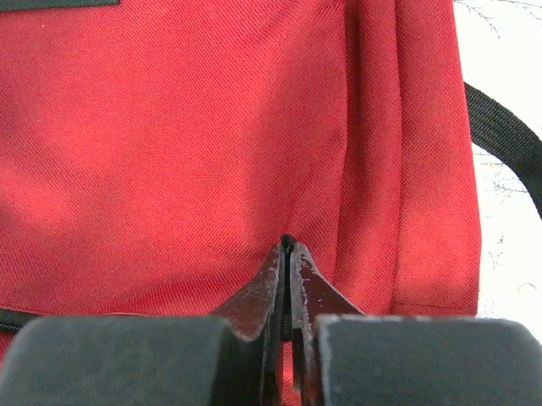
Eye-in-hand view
Please report the distance between the lens and the red fabric at pixel (x=140, y=152). I need it in cm. -> 17.1
How far from the camera would you say the spot at pixel (x=219, y=264) is? I need it in cm. -> 16.6
What's the distance from my viewpoint to the spot at pixel (x=253, y=305)? I need it in cm. -> 8.4
Is the spot at pixel (x=523, y=313) nearer the camera than the spot at pixel (x=409, y=289) is? Write 1 for yes and 0 for no. -> 0
